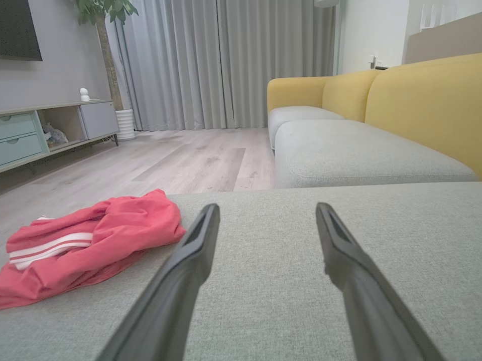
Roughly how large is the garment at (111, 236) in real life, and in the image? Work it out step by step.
Real size ≈ 21.8 cm
Edges: (0, 271), (180, 215)
Apparent size = √((180 - 0)² + (271 - 215)²) = 189 px
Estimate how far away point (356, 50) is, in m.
2.56
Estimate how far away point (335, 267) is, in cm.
8.2
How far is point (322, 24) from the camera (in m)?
3.25
